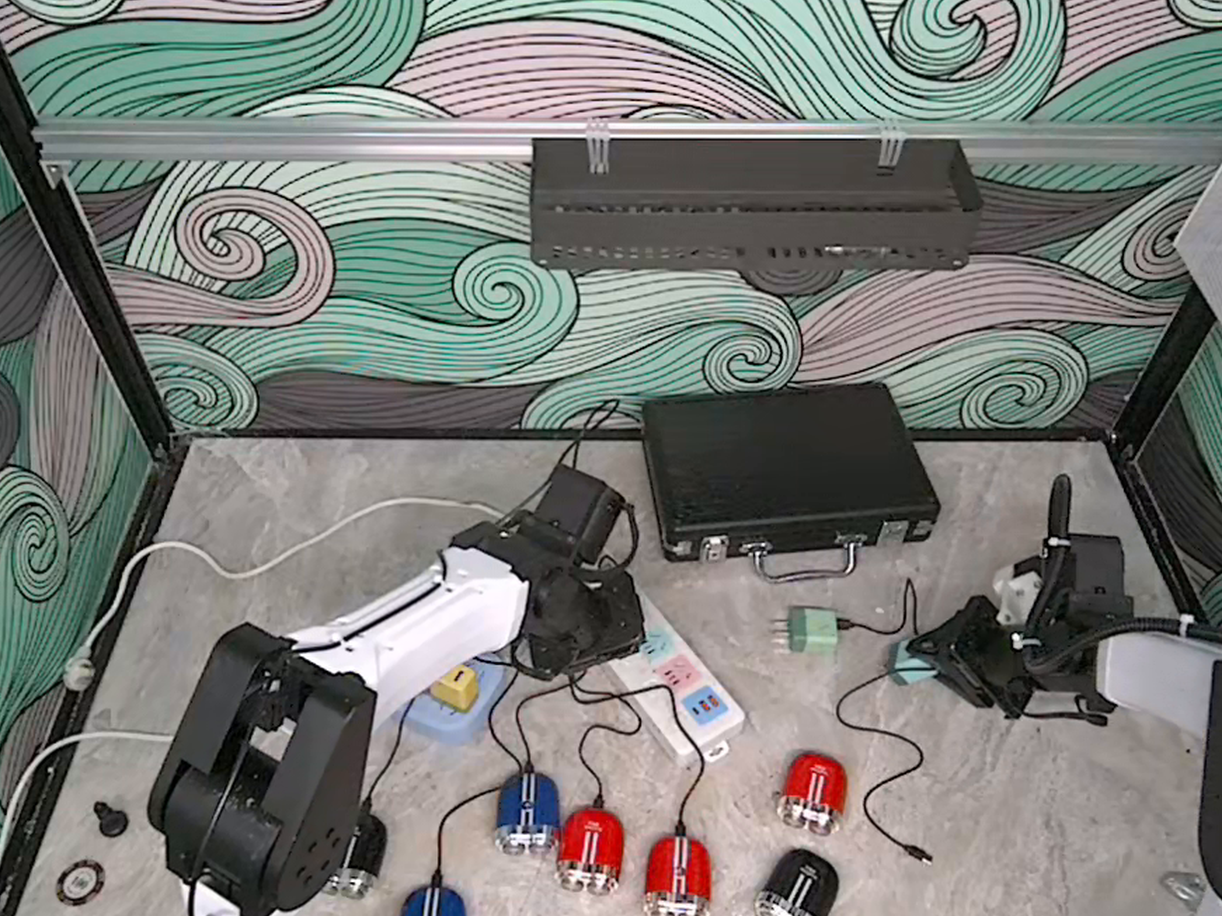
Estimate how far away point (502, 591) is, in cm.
66.4
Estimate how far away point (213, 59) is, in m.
0.941
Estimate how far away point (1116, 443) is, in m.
1.257
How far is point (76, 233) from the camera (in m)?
1.044
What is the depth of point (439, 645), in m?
0.612
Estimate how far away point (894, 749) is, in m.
0.971
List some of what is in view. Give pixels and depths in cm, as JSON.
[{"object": "black shaver", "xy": [801, 890], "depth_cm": 85.3}, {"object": "green charger adapter", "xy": [804, 629], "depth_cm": 103.1}, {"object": "white power cord", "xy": [76, 672], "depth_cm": 105.1}, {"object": "black briefcase", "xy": [791, 508], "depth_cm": 107.1}]
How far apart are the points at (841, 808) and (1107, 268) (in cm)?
66.1
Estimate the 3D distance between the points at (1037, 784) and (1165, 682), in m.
0.342
